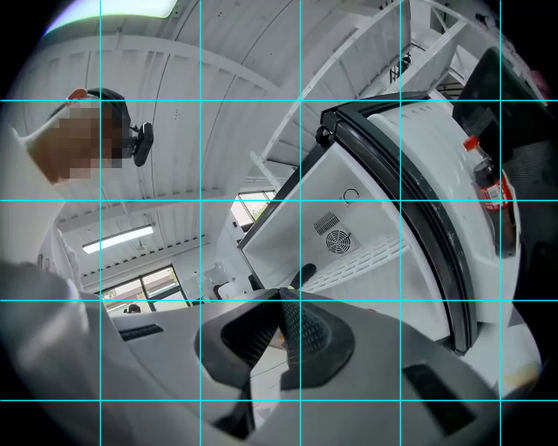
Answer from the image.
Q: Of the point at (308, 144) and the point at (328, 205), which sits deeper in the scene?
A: The point at (308, 144)
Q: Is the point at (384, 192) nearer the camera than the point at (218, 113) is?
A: Yes
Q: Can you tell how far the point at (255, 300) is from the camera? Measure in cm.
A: About 8.8 cm
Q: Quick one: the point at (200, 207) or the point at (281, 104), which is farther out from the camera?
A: The point at (200, 207)
